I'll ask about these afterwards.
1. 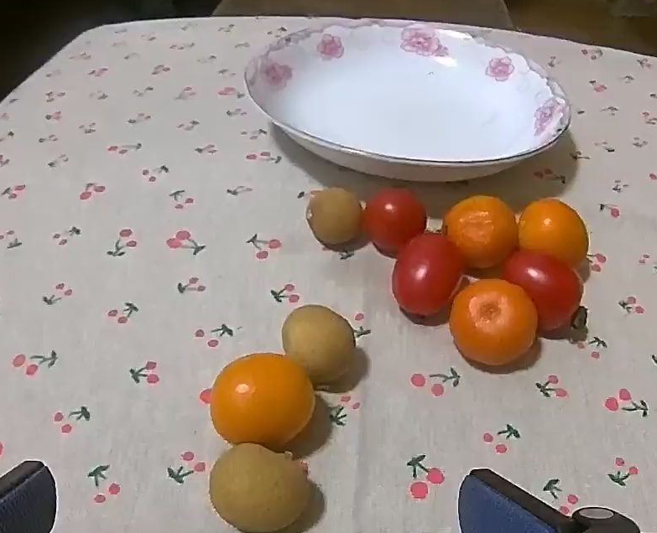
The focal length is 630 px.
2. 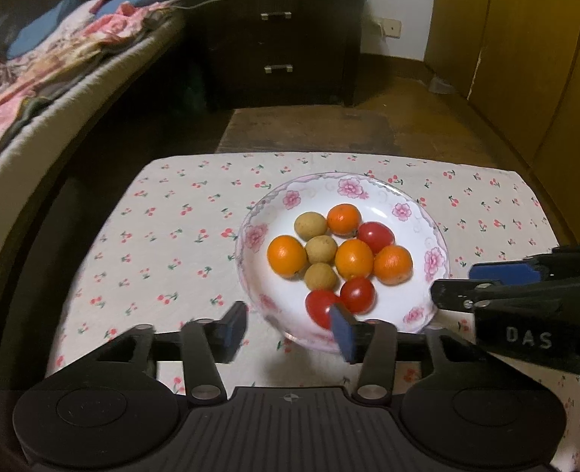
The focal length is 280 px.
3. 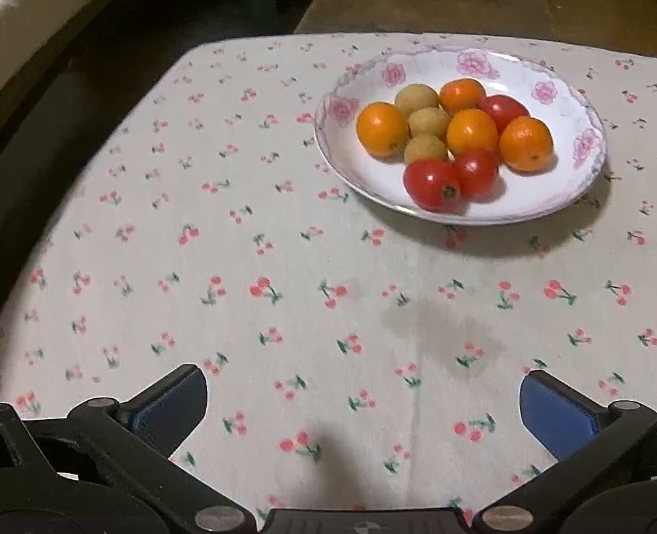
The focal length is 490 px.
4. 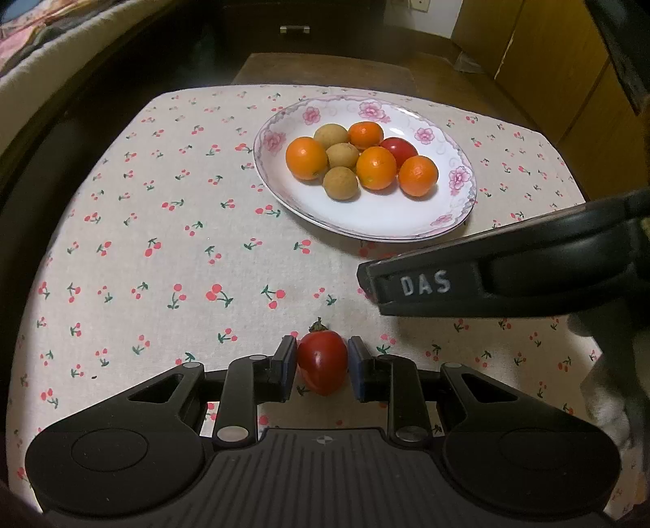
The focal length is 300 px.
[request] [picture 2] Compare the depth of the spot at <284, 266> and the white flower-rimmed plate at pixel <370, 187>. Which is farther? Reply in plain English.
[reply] The white flower-rimmed plate at pixel <370, 187> is the more distant one.
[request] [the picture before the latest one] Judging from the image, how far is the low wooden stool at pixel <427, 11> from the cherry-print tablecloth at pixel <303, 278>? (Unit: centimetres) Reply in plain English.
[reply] Best guess: 37.7 centimeters.
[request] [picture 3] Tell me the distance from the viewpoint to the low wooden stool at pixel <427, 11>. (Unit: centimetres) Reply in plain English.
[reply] 48.1 centimeters, roughly.
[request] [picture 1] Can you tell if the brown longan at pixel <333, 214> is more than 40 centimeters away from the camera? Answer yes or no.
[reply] no
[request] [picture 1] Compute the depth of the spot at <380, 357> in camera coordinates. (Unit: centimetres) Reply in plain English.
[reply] Estimated at 24.9 centimeters.
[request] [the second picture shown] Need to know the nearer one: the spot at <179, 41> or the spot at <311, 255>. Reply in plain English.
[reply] The nearer one is the spot at <311, 255>.
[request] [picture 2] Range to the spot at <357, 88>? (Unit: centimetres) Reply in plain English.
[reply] Depth: 110.9 centimeters.
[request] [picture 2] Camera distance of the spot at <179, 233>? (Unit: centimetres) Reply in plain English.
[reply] 29.3 centimeters, roughly.
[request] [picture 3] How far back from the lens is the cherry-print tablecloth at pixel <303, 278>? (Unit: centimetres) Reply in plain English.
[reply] Its depth is about 27.4 centimeters.
